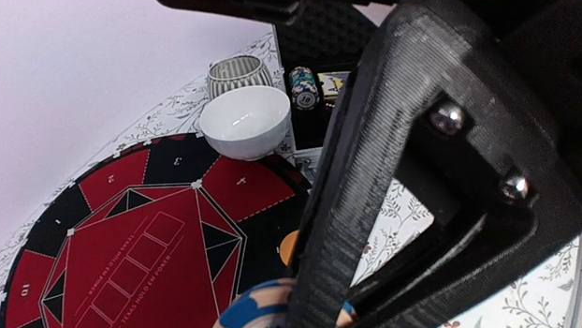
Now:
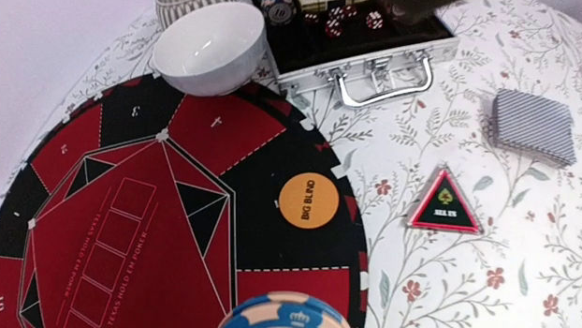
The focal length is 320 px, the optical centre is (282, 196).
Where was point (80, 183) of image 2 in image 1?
[120, 208]
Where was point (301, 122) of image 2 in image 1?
[308, 190]
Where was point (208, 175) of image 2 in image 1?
[228, 221]
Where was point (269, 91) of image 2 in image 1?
[288, 163]
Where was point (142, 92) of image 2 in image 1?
[185, 146]
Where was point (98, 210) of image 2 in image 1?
[133, 232]
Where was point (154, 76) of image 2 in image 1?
[197, 135]
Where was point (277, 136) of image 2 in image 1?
[287, 199]
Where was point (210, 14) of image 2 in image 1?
[250, 94]
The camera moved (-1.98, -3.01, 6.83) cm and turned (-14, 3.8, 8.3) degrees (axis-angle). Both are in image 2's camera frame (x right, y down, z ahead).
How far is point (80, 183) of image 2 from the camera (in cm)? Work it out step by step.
Match in image 1: (120, 208)
Lens distortion: too large to triangulate
Estimated depth ≈ 31.6 cm
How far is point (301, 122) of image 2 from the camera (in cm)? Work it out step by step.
Match in image 1: (308, 190)
Lens distortion: small
Corrected for the turn = (308, 190) rotated by (14, -3.8, -8.3) degrees = (280, 108)
Parallax in x = 280 - 301 = -21 px
Pixels from centre = 280 - 282 = -2 px
Depth = (focal length * move right - pixels from centre * move ahead) / parallax = (320 * (-1.98) - (-2) * 6.83) / (-21) = (-633.6 - (-13.66)) / (-21) = -619.94 / (-21) = 29.5 cm
